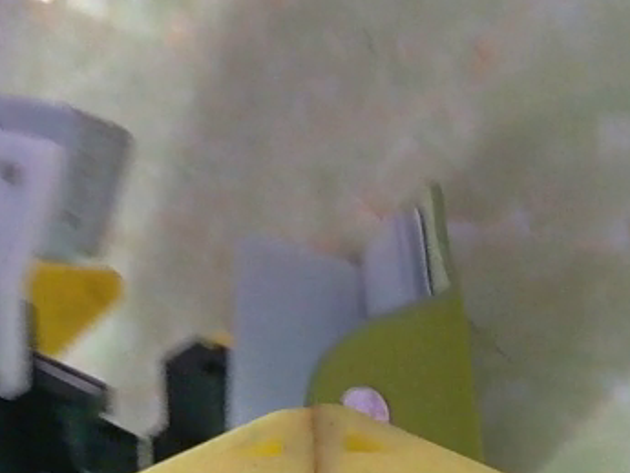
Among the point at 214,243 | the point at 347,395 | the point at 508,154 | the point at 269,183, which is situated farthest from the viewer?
the point at 214,243

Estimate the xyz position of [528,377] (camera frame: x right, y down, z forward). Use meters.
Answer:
(0.060, 0.039, 0.207)

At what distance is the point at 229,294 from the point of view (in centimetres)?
30.8

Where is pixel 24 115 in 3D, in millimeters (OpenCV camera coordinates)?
(-78, -32, 187)

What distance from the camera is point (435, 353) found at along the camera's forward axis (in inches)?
6.04

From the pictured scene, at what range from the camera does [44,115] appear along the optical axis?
0.19 m

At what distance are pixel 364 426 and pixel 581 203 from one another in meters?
0.14

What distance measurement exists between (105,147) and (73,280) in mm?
112

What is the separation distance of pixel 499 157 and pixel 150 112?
21.9 cm

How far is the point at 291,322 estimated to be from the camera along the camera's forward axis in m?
0.21

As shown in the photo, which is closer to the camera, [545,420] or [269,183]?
[545,420]

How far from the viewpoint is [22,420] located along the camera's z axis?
0.20 metres

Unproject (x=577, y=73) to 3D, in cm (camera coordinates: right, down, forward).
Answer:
(7.8, -4.8, 20.7)

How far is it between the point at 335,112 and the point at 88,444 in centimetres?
15.2

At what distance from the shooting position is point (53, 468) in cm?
19.9

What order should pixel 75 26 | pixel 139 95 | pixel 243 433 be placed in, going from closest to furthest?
pixel 243 433 → pixel 139 95 → pixel 75 26

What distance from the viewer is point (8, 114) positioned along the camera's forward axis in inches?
7.41

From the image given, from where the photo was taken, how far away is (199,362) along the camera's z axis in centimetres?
19.8

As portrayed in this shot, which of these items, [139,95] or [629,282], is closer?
[629,282]

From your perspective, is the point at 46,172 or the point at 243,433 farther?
the point at 46,172

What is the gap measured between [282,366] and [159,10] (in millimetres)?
266

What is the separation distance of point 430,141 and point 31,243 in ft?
0.43

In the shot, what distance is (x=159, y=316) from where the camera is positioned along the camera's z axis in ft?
1.13
